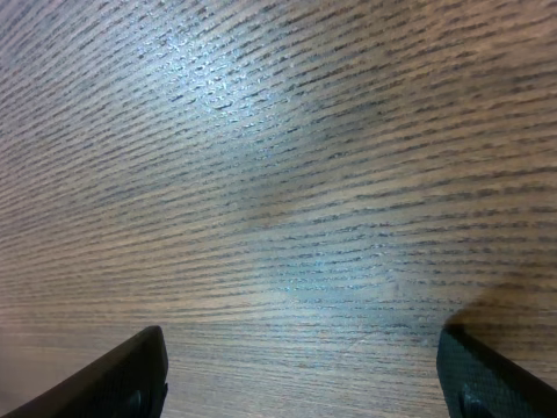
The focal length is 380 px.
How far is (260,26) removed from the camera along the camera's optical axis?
77mm

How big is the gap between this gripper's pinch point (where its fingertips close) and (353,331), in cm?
1.9

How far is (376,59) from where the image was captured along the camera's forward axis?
0.229 feet

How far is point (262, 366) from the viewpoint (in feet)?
0.450

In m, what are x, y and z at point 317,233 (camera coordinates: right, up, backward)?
(0.010, -0.006, -0.097)

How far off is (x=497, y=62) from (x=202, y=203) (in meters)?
0.081

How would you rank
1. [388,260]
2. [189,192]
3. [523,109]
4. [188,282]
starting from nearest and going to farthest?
[523,109] < [388,260] < [189,192] < [188,282]

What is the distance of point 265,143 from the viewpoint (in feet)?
0.297

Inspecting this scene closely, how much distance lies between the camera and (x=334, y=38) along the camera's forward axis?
7.2 centimetres

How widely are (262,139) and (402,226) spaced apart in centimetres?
3.8

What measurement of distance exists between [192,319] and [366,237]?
8.3 cm

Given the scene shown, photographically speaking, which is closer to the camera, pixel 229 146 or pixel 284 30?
pixel 284 30

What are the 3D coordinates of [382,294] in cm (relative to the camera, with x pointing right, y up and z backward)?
(2.7, -2.2, -9.6)

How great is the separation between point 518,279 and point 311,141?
5.4 cm

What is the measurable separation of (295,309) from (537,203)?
72 millimetres

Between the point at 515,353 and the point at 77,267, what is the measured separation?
16.1cm

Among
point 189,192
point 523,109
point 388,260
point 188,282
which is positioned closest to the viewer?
point 523,109

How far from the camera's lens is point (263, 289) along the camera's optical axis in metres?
0.116

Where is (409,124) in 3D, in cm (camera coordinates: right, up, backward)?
(2.6, 1.7, -7.3)

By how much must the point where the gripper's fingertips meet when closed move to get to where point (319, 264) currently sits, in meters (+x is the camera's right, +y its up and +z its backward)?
(0.003, 0.020, -0.007)

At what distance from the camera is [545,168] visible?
64 mm

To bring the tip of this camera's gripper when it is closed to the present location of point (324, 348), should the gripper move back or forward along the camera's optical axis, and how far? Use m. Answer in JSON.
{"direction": "forward", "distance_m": 0.022}

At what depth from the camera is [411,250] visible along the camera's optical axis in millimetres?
86

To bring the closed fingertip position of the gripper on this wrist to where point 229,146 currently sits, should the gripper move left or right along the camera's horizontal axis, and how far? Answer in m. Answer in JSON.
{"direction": "left", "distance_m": 0.021}

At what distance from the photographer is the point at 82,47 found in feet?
0.336

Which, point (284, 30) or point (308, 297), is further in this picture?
point (308, 297)

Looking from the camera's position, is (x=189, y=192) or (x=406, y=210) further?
(x=189, y=192)
